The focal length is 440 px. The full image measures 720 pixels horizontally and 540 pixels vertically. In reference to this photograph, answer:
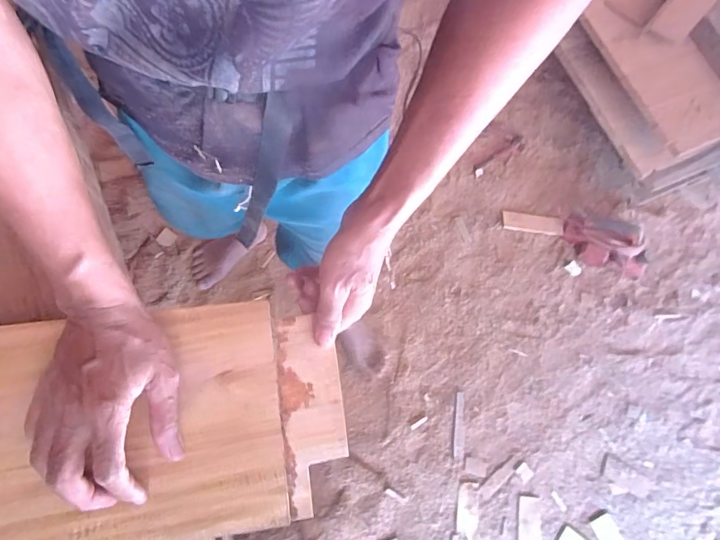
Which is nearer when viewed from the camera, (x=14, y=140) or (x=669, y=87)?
(x=14, y=140)

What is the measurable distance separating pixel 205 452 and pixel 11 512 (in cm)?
14.7

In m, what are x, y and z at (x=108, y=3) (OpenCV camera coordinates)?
(-0.143, -0.151, 0.243)

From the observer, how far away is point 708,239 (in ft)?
4.624

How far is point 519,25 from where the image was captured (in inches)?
11.71

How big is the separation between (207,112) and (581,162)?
1399 mm

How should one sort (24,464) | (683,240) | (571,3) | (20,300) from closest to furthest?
(571,3) < (24,464) < (20,300) < (683,240)

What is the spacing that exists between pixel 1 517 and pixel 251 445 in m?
0.192

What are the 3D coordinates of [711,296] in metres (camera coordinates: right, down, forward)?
(0.978, 0.077, 1.322)

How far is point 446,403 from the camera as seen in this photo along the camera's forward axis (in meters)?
1.125

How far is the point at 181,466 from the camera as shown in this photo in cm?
35.1

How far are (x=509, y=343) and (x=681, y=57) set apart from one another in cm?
85.4

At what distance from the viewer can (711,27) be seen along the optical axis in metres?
1.215

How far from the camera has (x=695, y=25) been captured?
48.16 inches

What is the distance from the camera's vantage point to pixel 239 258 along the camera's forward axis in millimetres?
1158

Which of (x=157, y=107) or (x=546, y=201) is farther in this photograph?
(x=546, y=201)

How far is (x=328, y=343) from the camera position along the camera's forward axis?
407 millimetres

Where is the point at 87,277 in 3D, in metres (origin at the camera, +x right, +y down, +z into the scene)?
(-0.201, 0.006, 0.310)

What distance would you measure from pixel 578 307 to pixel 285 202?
1029 mm

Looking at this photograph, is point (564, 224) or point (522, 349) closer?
point (522, 349)

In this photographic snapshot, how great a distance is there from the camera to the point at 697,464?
115.1 centimetres

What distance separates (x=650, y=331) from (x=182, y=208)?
1.249 meters

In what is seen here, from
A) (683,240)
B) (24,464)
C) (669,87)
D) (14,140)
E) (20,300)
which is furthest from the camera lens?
(683,240)
